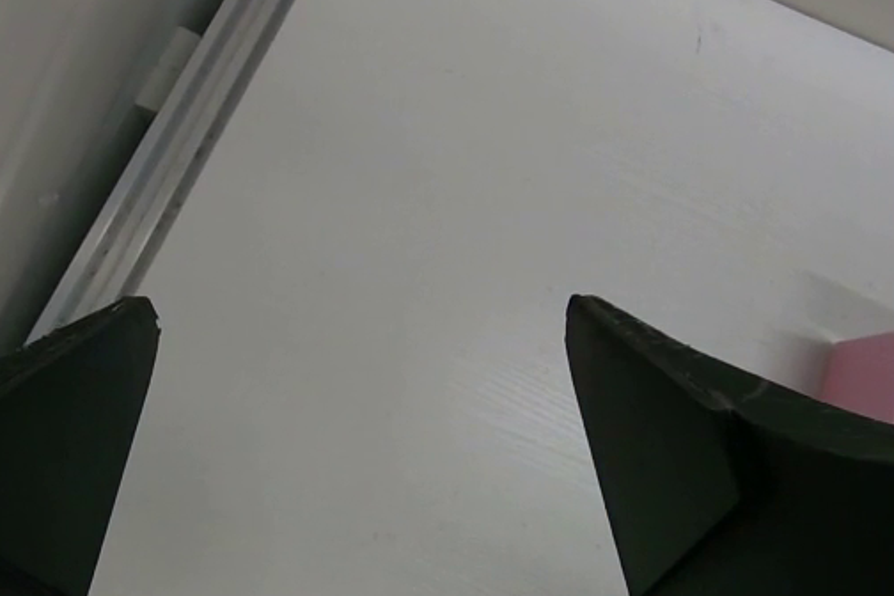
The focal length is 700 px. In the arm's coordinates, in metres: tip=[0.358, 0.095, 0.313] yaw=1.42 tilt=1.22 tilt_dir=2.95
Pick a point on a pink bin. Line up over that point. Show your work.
Pink bin: at (868, 368)
Going straight down, the gripper lands at: (324, 414)
Gap right in the picture: about 0.343 m
Gap up in the picture: about 0.026 m
Picture right, in the arm's axes = (cos(yaw), sin(yaw)) = (cos(1.42), sin(1.42)) = (0.150, 0.989)
Picture up, in the arm's axes = (-sin(yaw), cos(yaw)) = (-0.989, 0.150)
Move = gap right * picture right + gap up * picture up = 0.343 * (0.150, 0.989) + 0.026 * (-0.989, 0.150) = (0.026, 0.343) m
Goal = tip + move = (0.358, 0.095) + (0.026, 0.343) = (0.384, 0.438) m
Length of the move = sqrt(0.026^2 + 0.343^2) = 0.344 m
Lined up before moving (within 0.02 m)? 0.344 >= 0.02, so no
